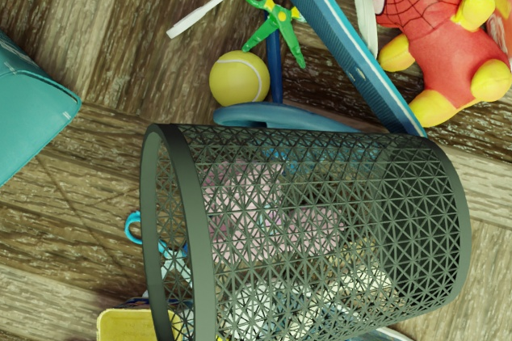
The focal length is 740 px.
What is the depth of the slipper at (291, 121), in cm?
76.5
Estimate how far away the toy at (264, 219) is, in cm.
77.8
